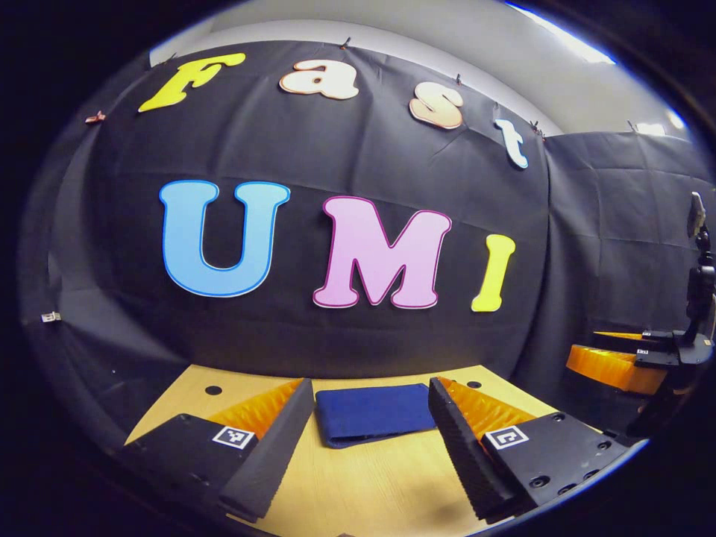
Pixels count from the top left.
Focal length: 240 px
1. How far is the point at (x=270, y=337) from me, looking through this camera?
62.9 cm
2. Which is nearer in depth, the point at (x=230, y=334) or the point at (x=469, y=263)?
the point at (x=230, y=334)
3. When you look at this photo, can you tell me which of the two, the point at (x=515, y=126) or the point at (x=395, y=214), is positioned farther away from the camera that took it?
the point at (x=515, y=126)
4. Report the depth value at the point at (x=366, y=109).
57.5 cm
